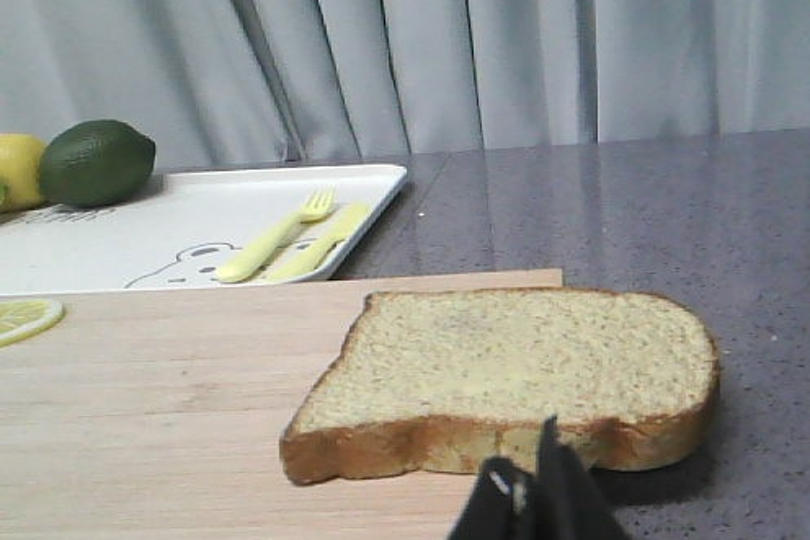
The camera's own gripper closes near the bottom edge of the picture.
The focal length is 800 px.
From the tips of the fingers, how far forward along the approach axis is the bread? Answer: To be level with the bread, the gripper must still advance 15.1 cm.
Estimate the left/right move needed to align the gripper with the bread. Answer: The lateral move that lines the hand up with the bread is 2.9 cm left.
